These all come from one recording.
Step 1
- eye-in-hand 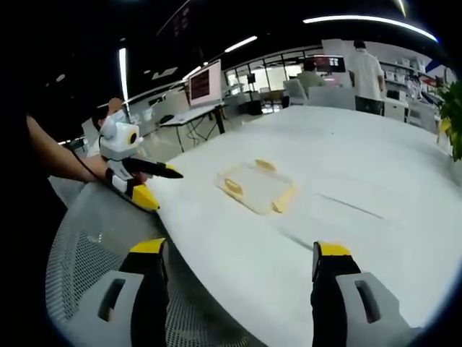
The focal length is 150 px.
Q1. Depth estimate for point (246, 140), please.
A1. 59 cm

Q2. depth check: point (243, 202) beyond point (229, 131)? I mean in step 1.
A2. no

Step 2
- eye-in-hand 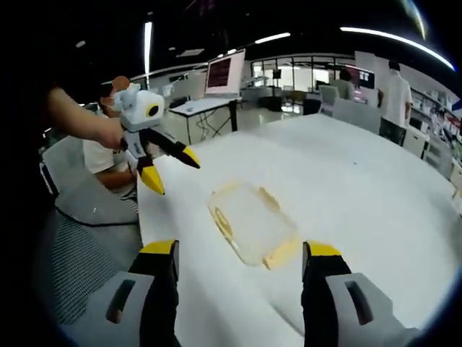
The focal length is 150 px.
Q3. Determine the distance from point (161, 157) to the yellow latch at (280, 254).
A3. 53 cm

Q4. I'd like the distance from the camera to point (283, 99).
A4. 457 cm

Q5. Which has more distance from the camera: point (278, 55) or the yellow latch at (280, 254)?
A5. point (278, 55)

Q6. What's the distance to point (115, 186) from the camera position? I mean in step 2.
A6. 53 cm

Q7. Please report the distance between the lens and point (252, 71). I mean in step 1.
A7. 463 cm

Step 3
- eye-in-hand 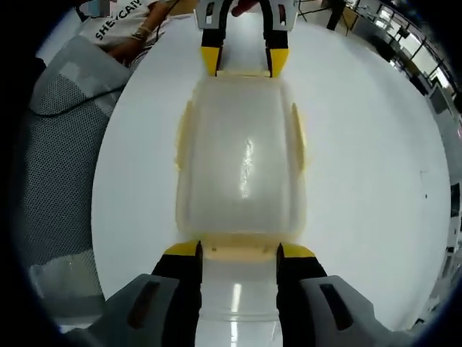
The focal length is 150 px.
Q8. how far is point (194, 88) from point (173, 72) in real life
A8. 6 cm

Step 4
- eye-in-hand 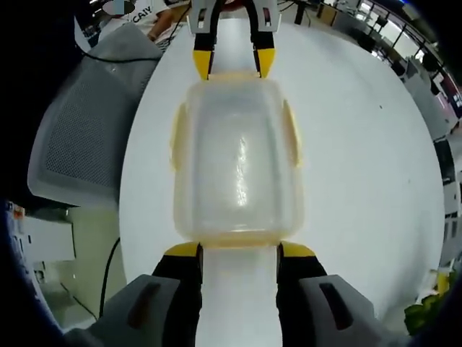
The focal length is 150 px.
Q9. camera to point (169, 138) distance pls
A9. 22 cm

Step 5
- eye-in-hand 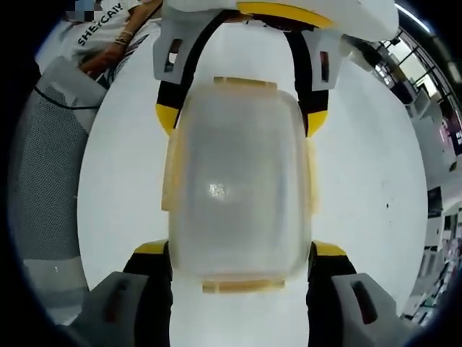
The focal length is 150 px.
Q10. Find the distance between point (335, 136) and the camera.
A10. 21 cm

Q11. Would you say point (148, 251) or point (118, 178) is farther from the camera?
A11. point (118, 178)

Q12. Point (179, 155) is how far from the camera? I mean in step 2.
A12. 28 cm

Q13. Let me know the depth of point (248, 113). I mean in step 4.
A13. 21 cm

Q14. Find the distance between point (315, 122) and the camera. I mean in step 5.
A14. 12 cm

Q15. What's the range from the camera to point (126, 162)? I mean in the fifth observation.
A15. 17 cm

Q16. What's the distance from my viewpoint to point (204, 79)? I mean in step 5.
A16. 21 cm

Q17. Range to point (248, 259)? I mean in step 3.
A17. 11 cm

